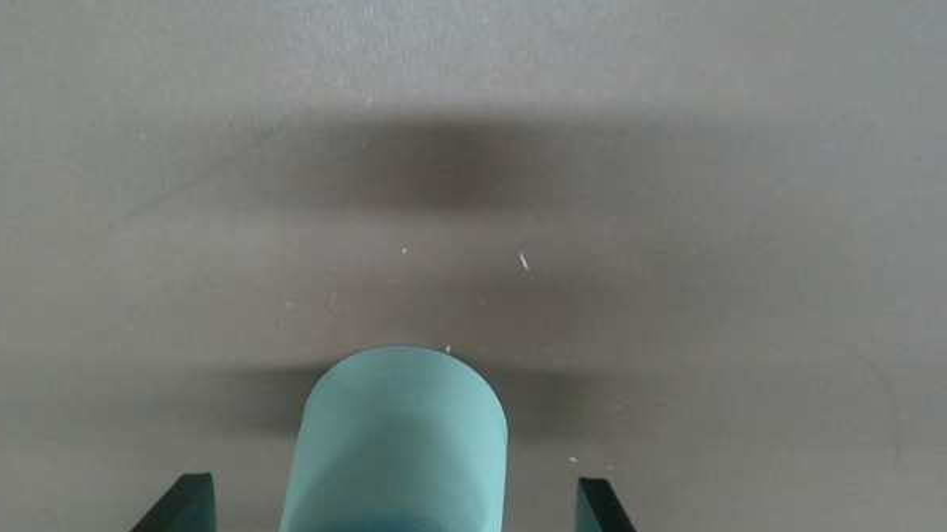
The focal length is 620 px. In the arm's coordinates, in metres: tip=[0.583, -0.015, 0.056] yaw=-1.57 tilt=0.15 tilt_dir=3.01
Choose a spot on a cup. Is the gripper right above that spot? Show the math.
Cup: at (391, 523)
Spot straight below the gripper: (402, 492)
Offset right in the picture ~ -0.001 m
Offset up in the picture ~ 0.006 m (measured parallel to the ground, though from here the point appears below the landing spot)
Picture right, in the arm's axes = (cos(yaw), sin(yaw)) = (cos(-1.57), sin(-1.57)) = (0.001, -1.000)
Picture up, in the arm's axes = (-sin(yaw), cos(yaw)) = (1.000, 0.001)
Move = offset right * picture right + offset up * picture up = -0.001 * (0.001, -1.000) + 0.006 * (1.000, 0.001) = (0.006, 0.001) m
Goal = tip + move = (0.583, -0.015) + (0.006, 0.001) = (0.589, -0.014) m
Length of the move = sqrt(0.006**2 + 0.001**2) = 0.006 m
Lined up (within 0.02 m)? 0.006 < 0.02, so yes
